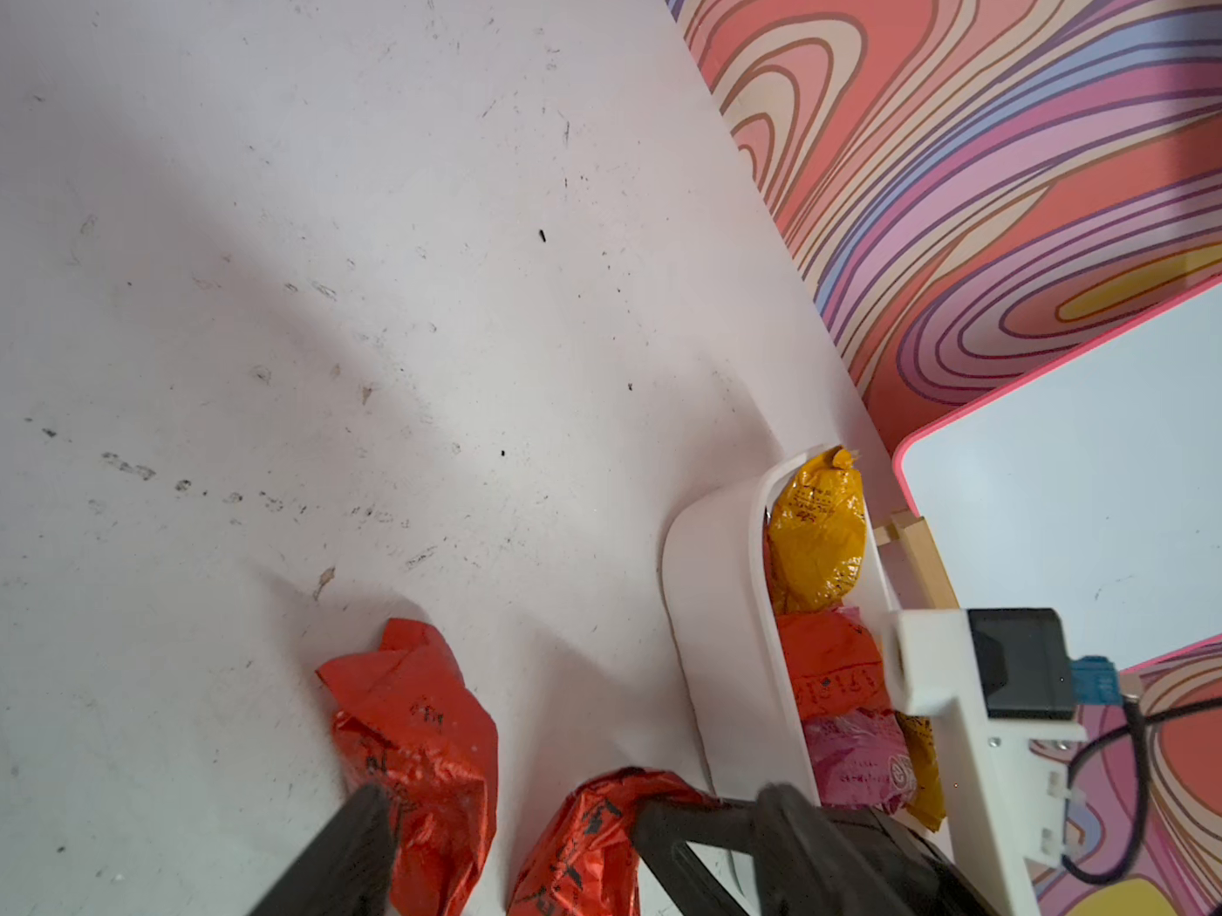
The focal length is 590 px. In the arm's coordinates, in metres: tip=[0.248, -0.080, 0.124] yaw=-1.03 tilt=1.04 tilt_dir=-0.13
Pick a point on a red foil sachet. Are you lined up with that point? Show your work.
Red foil sachet: at (414, 733)
Going straight down, the gripper lands at: (284, 751)
Offset right in the picture ≈ 0.017 m
Offset up in the picture ≈ 0.006 m
Picture right, in the arm's axes = (cos(yaw), sin(yaw)) = (cos(-1.03), sin(-1.03)) = (0.515, -0.857)
Picture up, in the arm's axes = (-sin(yaw), cos(yaw)) = (0.857, 0.515)
Move = offset right × picture right + offset up × picture up = 0.017 × (0.515, -0.857) + 0.006 × (0.857, 0.515) = (0.014, -0.011) m
Goal = tip + move = (0.248, -0.080) + (0.014, -0.011) = (0.262, -0.091) m
Length of the move = √(0.014² + (-0.011)²) = 0.018 m
Lined up (within 0.02 m)? 0.018 < 0.02, so yes
